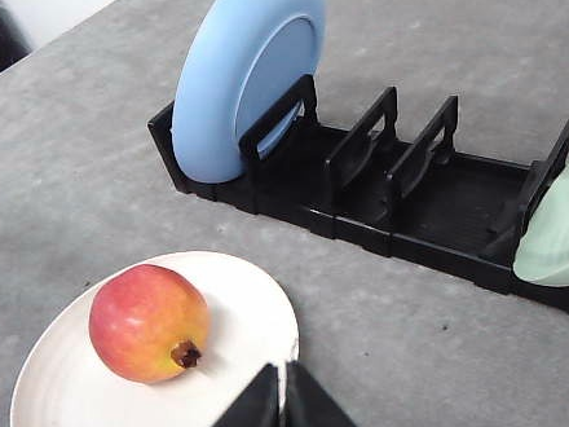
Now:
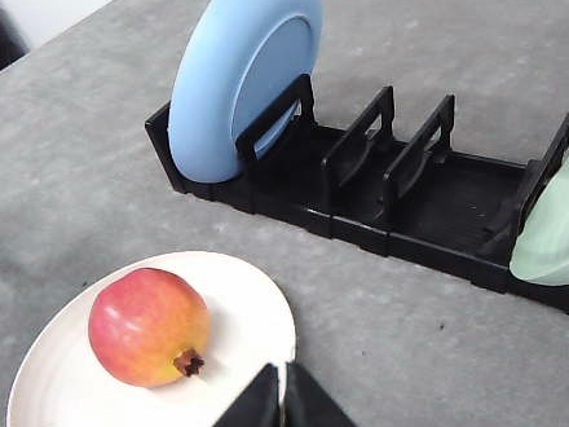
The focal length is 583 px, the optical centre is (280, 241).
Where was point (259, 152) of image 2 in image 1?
[262, 152]
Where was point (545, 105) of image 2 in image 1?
[548, 106]
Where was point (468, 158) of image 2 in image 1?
[472, 159]
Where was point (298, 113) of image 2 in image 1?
[301, 113]
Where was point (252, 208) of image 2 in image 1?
[255, 209]
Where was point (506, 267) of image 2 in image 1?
[509, 268]
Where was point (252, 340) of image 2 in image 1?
[254, 338]
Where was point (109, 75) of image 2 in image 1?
[111, 75]
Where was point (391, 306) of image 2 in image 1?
[393, 306]
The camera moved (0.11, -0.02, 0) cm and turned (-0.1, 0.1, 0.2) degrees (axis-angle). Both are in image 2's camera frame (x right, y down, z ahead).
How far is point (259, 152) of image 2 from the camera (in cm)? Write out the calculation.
In image 1: (262, 152)
Lens distortion: small
With the camera's turn undone = (262, 152) rotated by (0.1, -0.1, -0.2) degrees = (261, 151)
Parallax in x = 261 - 259 = 2 px, too small to triangulate
Depth by eye ≈ 52.0 cm
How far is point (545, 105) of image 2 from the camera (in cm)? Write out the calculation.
In image 1: (548, 106)
Lens distortion: small
With the camera's turn undone = (548, 106) rotated by (0.1, -0.1, -0.2) degrees = (546, 104)
Parallax in x = 546 - 545 = 1 px, too small to triangulate
Depth by eye ≈ 53.4 cm
